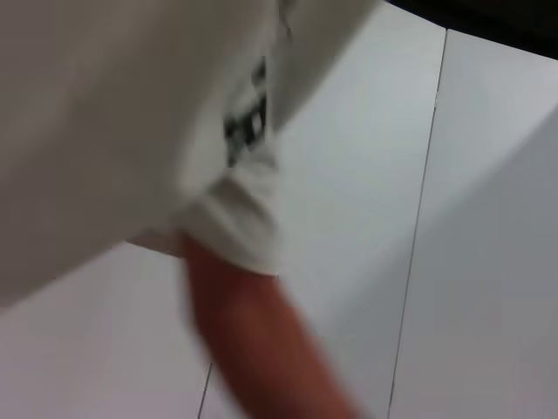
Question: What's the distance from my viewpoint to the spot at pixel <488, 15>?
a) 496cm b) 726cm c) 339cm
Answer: c

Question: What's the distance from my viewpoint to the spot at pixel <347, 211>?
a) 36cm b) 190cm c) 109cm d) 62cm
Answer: c

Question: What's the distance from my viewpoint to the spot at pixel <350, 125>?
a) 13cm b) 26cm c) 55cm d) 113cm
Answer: d

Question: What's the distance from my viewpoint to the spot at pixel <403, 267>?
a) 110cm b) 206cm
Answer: a

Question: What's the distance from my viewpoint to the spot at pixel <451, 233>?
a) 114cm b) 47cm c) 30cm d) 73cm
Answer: a

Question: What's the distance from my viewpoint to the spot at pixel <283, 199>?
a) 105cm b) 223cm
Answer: a

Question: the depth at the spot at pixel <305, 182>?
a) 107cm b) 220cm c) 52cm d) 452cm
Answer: a

